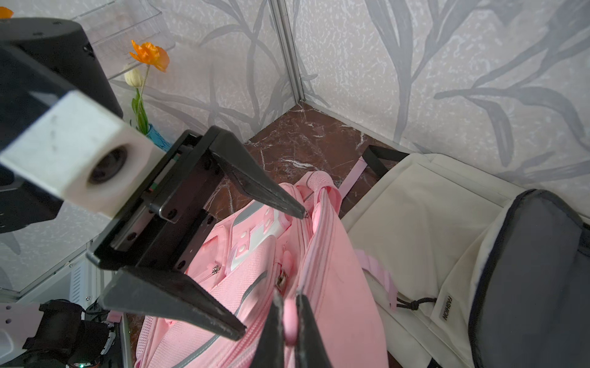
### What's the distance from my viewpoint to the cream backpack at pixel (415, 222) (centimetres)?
36.7 centimetres

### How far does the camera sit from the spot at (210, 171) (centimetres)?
15.7 centimetres

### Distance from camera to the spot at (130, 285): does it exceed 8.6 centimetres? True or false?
True

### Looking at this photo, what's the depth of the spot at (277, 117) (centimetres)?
78.5 centimetres

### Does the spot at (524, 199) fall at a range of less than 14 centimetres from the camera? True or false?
False

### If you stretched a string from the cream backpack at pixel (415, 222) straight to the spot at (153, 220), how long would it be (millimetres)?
393 millimetres

